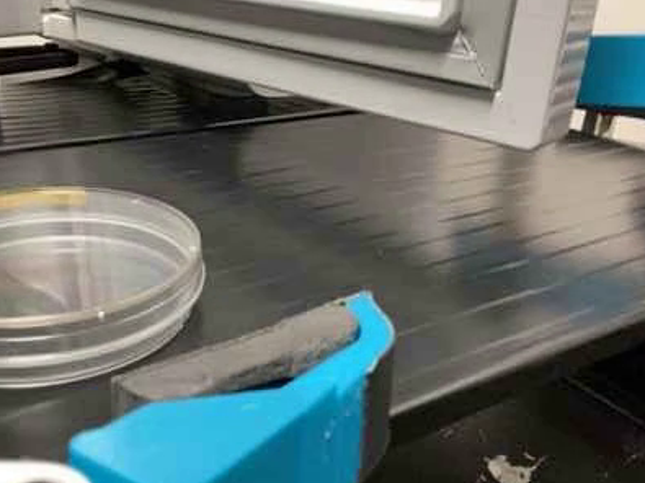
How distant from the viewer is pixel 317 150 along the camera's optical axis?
1.338 feet

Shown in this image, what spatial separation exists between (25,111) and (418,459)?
12.49 inches

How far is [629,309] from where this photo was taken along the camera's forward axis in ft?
0.845

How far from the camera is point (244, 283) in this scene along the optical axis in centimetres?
25.4

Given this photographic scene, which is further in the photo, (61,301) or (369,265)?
(369,265)

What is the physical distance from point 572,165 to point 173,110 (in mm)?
247

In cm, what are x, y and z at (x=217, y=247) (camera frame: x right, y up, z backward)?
(-4.0, -0.2, -28.0)

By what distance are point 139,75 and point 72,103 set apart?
10.7 centimetres

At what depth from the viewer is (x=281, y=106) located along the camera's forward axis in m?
0.502

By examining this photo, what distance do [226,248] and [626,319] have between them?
5.57 inches

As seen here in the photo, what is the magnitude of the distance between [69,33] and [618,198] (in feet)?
1.164

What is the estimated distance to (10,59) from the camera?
468mm

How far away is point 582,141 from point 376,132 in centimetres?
12.9

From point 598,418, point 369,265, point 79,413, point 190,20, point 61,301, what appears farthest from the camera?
point 598,418

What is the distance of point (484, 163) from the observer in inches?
15.96

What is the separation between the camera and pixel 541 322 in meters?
0.244

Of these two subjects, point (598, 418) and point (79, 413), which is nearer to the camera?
point (79, 413)

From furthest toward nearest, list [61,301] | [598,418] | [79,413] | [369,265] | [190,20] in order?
[598,418] > [190,20] > [369,265] > [61,301] > [79,413]

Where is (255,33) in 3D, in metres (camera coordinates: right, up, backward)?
(-0.033, 0.102, -0.358)

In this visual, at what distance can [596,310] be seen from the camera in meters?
0.255

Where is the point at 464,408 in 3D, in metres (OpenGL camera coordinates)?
(0.040, -0.047, -0.212)

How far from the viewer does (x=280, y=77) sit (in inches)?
14.12

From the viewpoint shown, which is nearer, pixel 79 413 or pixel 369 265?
pixel 79 413
